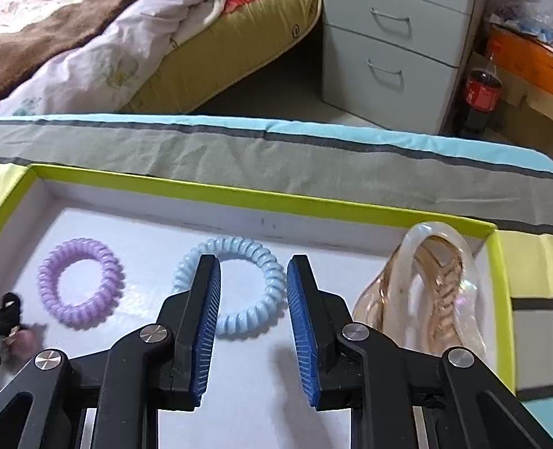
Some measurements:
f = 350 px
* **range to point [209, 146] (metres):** 0.23
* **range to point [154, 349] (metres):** 0.07
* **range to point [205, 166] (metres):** 0.22
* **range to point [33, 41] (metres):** 0.50
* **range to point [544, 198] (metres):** 0.19
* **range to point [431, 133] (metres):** 0.87
